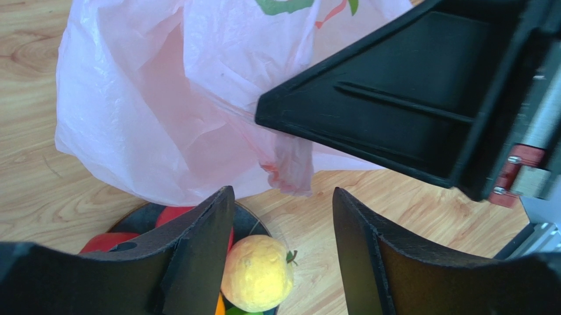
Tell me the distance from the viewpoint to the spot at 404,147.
Close to 10.5 centimetres.
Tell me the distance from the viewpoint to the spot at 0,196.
Close to 28.3 centimetres.
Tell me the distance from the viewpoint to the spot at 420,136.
Close to 10.3 centimetres.
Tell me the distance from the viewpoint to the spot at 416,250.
Close to 7.8 centimetres.
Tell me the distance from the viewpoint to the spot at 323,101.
Close to 10.8 centimetres.
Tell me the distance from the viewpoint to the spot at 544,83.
Close to 7.8 centimetres.
